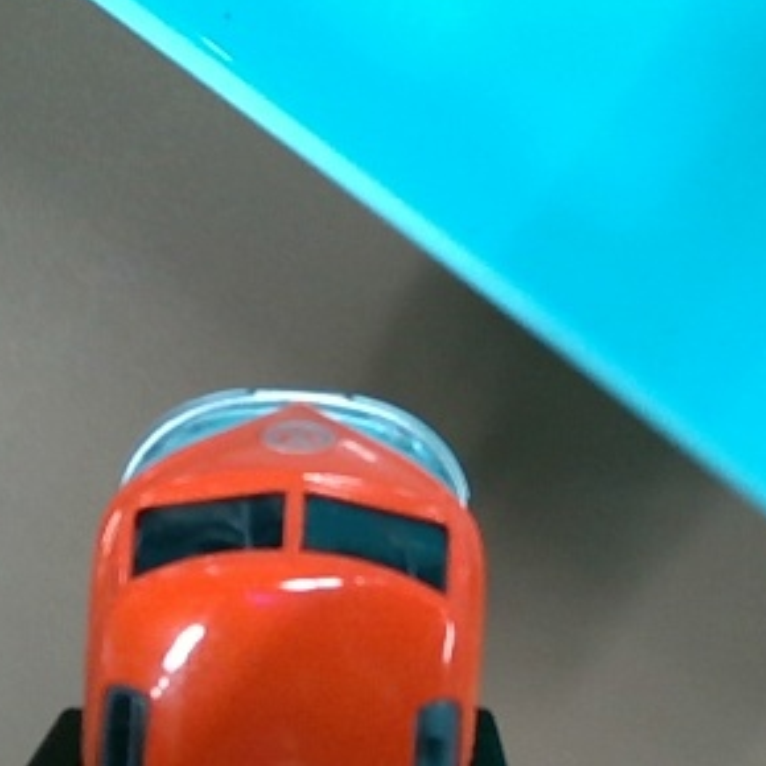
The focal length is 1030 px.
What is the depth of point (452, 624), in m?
0.11
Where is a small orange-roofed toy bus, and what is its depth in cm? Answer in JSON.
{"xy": [283, 611], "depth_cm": 10.8}
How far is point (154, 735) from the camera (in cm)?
10.8
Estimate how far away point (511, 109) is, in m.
0.27
